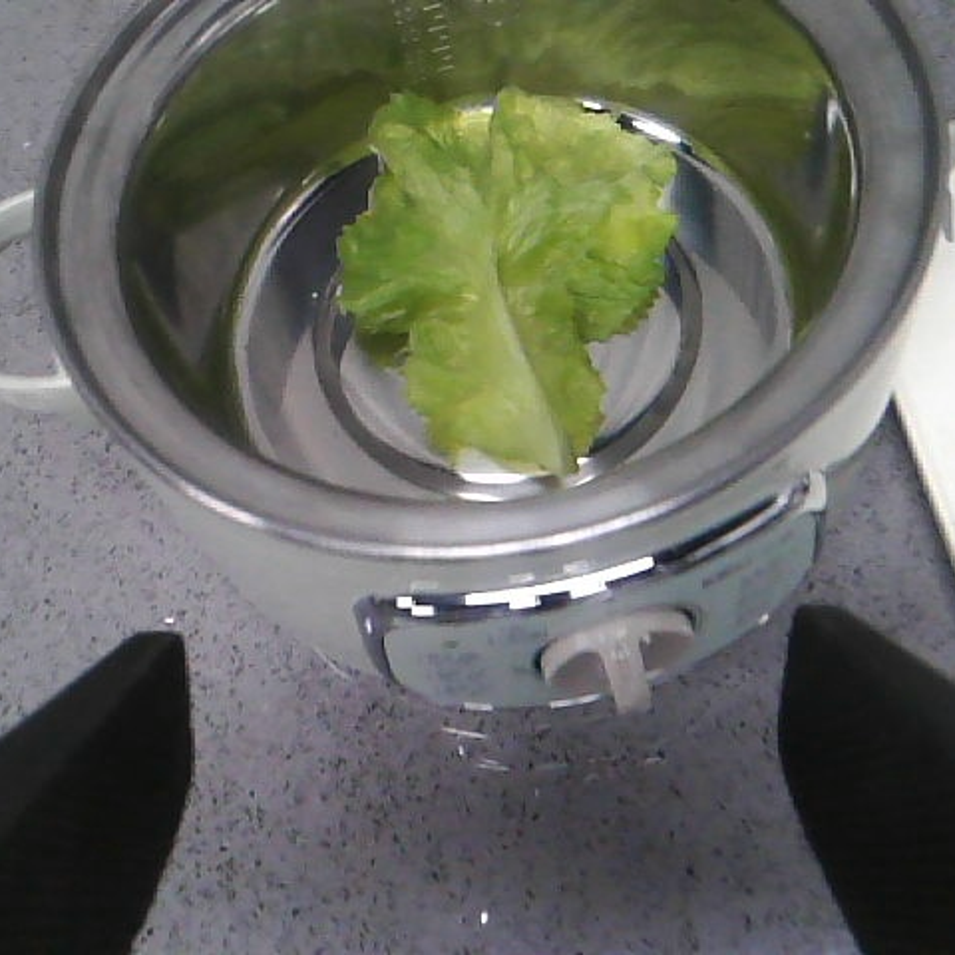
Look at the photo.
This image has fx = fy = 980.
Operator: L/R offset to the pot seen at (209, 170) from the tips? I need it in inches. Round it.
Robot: 3 in to the left.
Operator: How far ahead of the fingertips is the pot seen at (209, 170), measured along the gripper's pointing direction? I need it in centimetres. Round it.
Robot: 23 cm.
